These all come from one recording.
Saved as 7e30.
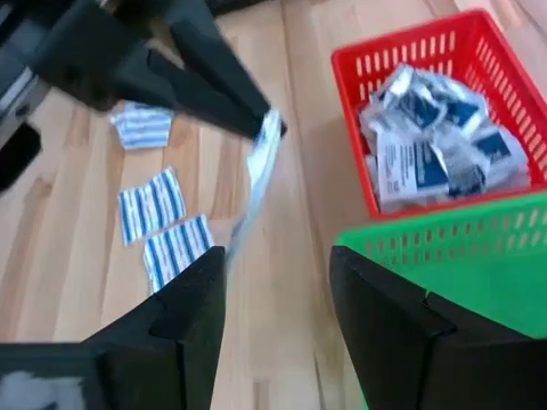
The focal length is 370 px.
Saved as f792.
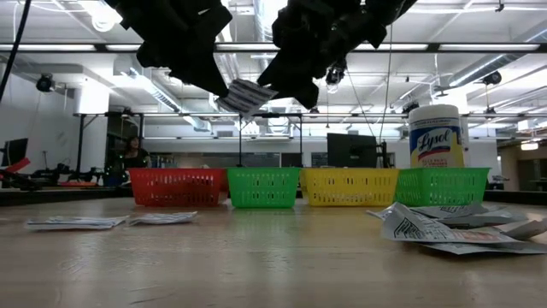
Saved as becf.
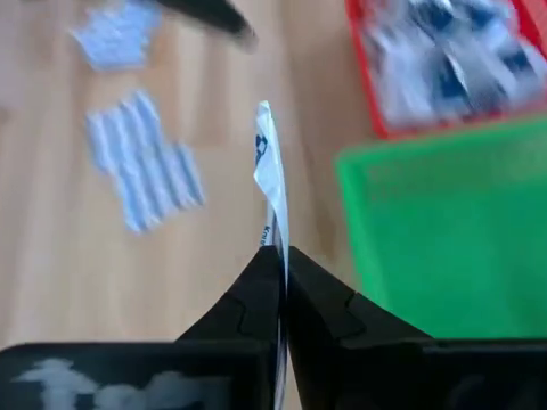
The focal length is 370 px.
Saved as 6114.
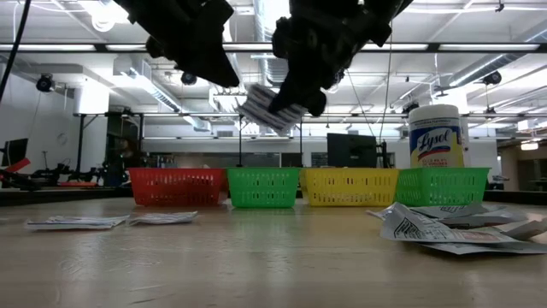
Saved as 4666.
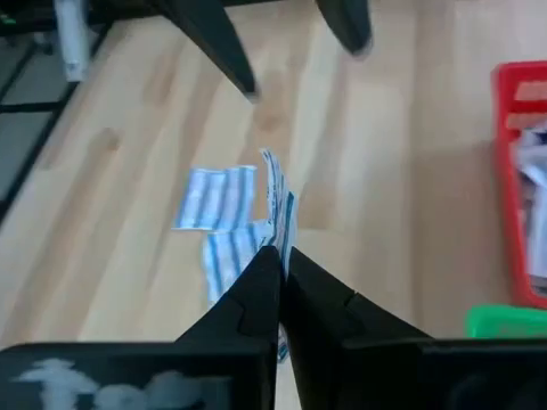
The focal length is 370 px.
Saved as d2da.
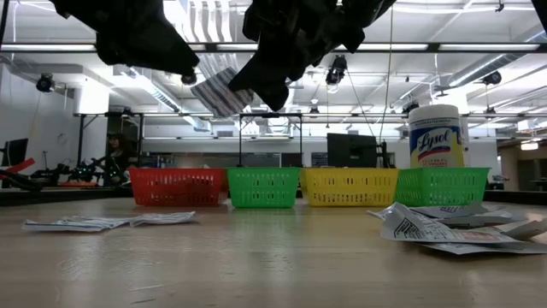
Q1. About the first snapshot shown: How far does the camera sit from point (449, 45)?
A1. 11.5 inches, roughly.

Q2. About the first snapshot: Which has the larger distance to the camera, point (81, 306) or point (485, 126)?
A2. I think point (81, 306).

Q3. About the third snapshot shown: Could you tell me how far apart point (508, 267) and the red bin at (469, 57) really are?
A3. Just about 4.7 inches.

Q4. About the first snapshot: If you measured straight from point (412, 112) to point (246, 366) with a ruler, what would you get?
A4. It comes to 8.3 inches.

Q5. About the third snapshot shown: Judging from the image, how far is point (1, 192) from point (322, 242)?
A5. I get 11.1 inches.

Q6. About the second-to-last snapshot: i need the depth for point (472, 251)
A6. I'd estimate 9.6 inches.

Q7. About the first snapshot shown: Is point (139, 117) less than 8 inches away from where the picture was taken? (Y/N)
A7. N.

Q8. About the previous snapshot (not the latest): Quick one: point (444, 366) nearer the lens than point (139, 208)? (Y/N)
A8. Y.

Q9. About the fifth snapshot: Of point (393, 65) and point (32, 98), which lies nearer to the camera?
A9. The closer one is point (393, 65).

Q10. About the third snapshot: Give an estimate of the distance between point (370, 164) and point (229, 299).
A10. My estimate is 5.8 inches.

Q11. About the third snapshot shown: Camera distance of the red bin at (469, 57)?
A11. The depth is 8.0 inches.

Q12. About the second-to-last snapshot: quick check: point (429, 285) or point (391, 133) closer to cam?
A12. Point (429, 285) is closer to the camera.

